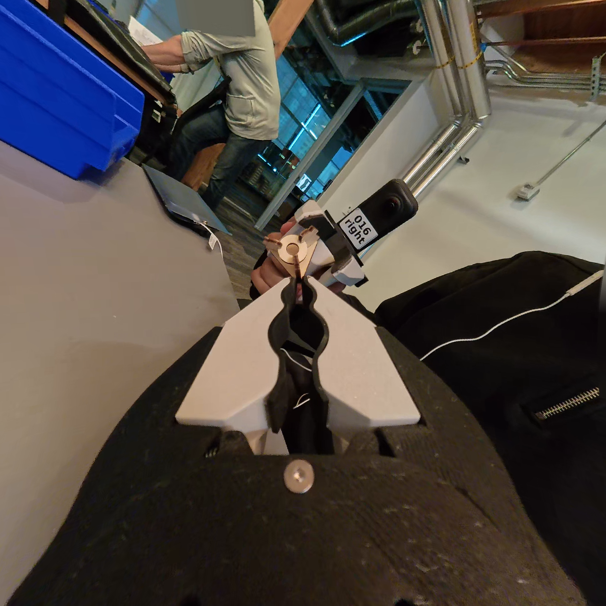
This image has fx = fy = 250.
Seen from the camera, point (50, 92) lies at a depth of 23.2 cm.
Of point (431, 147) and point (90, 310), nearest the camera position is point (90, 310).
Depth-wise, point (387, 95) exceeds point (129, 185) by 304.2 cm.
The real-world distance between point (90, 310) and point (117, 313) is approximately 1.6 cm.
Seen from the camera, point (330, 272) lies at a depth of 19.0 cm.
The camera sees point (117, 313) at a depth of 18.9 cm.
As the crow flies, point (330, 272) to point (129, 185) is 35.9 cm.
